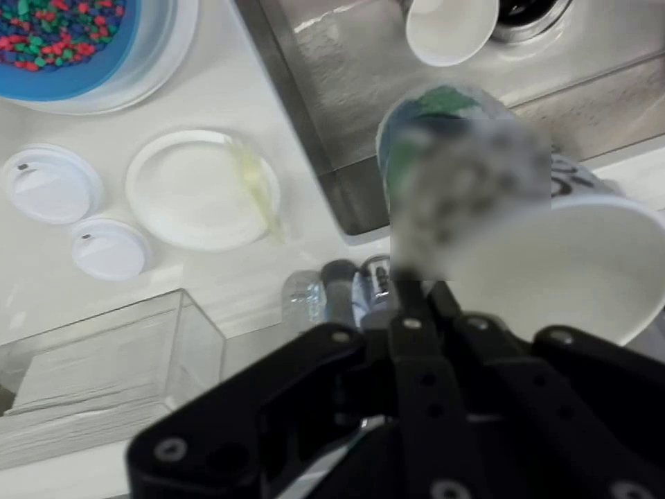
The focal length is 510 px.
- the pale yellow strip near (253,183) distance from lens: 50 centimetres.
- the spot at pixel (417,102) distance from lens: 22 centimetres.
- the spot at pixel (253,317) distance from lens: 67 centimetres.
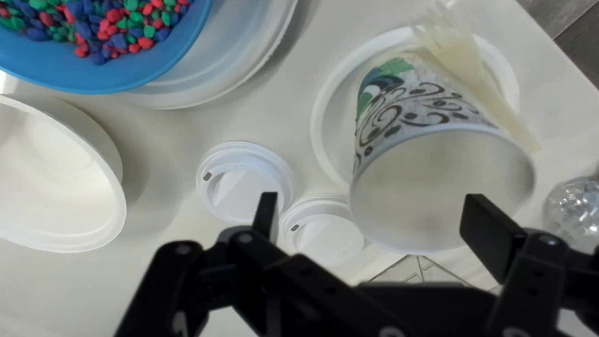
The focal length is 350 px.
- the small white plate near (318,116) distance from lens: 27 centimetres.
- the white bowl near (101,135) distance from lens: 27 centimetres.
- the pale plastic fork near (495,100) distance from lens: 24 centimetres.
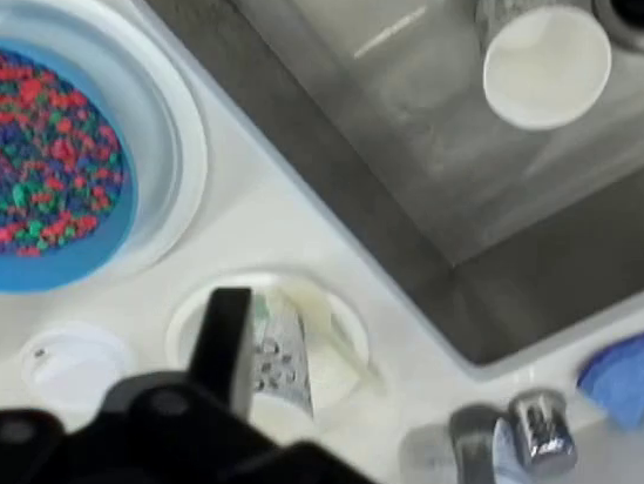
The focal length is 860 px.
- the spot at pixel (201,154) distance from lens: 55 centimetres.
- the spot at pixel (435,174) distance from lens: 78 centimetres.
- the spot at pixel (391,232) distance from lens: 75 centimetres.
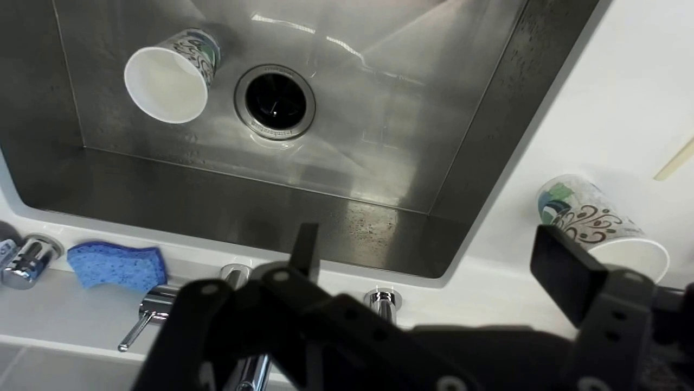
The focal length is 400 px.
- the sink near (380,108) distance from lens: 59 centimetres.
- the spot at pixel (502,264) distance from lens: 52 centimetres.
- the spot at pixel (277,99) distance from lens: 58 centimetres.
